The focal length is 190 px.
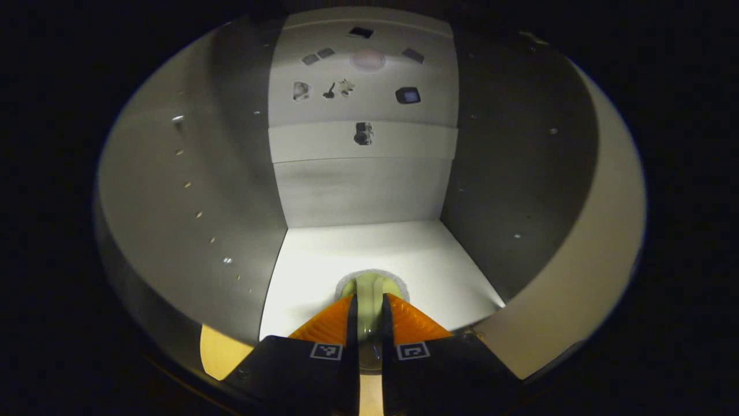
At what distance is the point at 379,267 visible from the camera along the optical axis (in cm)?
29.8

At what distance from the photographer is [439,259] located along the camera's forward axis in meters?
0.32

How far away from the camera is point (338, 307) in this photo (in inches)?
4.53

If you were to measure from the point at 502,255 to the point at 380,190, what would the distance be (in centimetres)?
26.4

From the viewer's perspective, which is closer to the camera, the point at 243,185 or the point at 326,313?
the point at 326,313

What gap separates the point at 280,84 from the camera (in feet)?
0.72

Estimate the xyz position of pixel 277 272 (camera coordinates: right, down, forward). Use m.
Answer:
(-0.149, 0.115, 0.269)

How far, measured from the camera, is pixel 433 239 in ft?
1.21

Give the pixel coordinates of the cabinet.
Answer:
(190, 191)

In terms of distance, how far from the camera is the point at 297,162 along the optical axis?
312mm

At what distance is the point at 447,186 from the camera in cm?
37.9

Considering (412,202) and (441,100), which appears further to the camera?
(412,202)

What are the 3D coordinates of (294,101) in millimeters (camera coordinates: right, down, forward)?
(-126, -215, 247)

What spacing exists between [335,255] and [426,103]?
0.36 meters

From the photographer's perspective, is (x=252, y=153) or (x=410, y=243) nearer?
(x=252, y=153)

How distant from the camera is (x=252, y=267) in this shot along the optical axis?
193mm

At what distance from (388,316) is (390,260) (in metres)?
0.22

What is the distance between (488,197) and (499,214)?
40 millimetres
